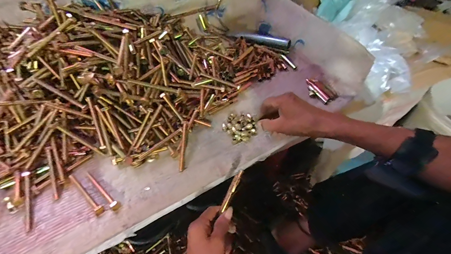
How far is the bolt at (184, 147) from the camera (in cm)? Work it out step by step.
Edges: (185, 122), (180, 171)
Real span ≈ 10.1 cm
Span in the image = sqrt((185 - 180)^2 + (171 - 122)^2) = 49 px
Focal length ≈ 210 px
Depth = focal length * real span / span in the image = 210 * 10.1 / 49 = 43.3 cm
